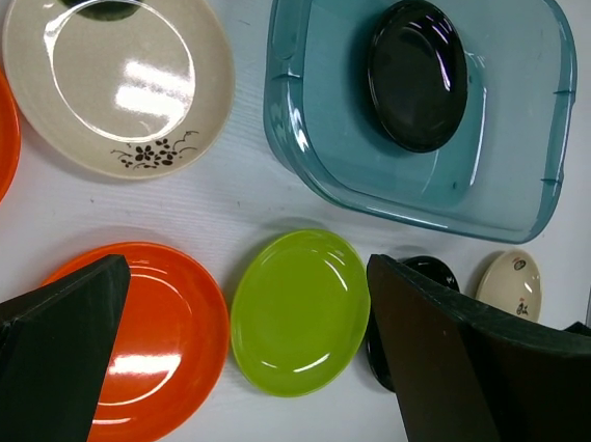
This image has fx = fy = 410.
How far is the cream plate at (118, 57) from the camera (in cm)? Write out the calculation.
Actual span ≈ 15.0 cm
Edge pixels: (6, 71), (233, 71)
Apparent span = 233 − 6 = 227 px
Distance = focal length × actual span / apparent span = 410 × 15.0 / 227 = 27.1 cm
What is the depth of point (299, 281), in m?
0.37
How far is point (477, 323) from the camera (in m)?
0.08
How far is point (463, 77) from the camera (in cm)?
43.6
